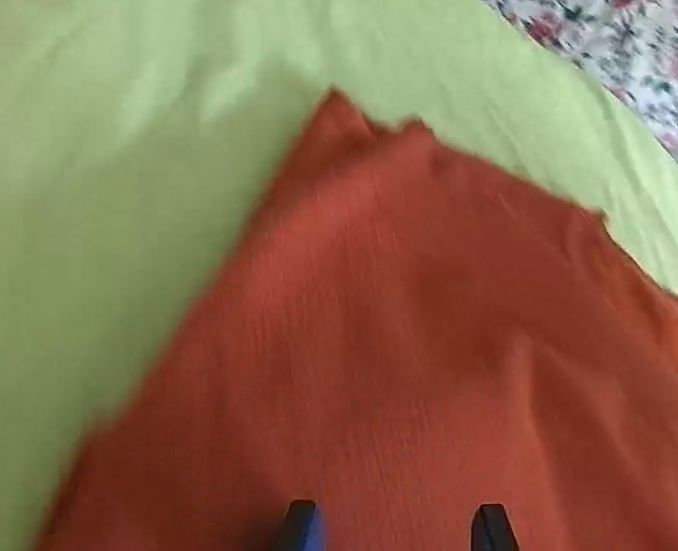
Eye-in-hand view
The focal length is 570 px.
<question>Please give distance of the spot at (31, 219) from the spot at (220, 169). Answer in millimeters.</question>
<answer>They're about 81 mm apart.</answer>
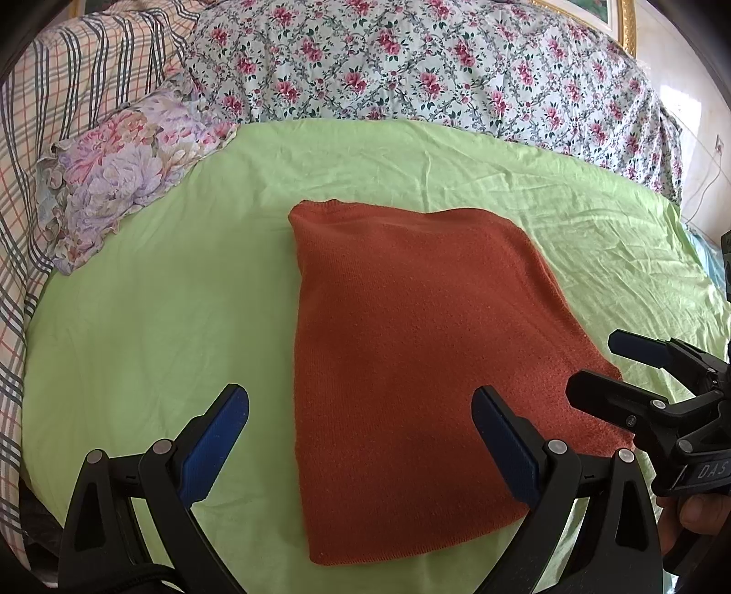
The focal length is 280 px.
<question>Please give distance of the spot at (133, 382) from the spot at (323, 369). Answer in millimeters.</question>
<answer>They're about 173 mm apart.</answer>
